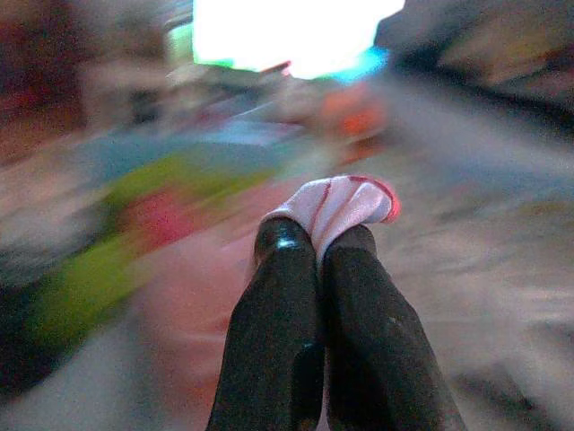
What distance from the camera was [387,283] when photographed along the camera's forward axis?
0.219 feet

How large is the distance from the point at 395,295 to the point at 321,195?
0.035m

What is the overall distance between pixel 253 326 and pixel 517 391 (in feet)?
3.607

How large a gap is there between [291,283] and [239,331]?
1.2 centimetres

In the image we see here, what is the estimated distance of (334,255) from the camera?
0.242ft

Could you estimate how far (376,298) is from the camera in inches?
2.46

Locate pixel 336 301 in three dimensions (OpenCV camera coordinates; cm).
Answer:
(0.9, 1.5, 6.5)

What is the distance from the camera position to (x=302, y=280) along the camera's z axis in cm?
6.5

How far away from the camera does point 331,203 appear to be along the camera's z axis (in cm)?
8.8

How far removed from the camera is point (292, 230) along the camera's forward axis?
0.265 feet

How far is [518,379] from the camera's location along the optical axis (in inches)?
35.60

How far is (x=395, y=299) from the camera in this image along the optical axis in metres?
0.063

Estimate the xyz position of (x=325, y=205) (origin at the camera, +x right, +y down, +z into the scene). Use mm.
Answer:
(9, -3, 88)

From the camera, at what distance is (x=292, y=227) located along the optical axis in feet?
0.270

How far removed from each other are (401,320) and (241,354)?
0.027 m

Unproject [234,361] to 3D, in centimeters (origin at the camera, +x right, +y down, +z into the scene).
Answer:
(-0.9, 2.3, 5.7)
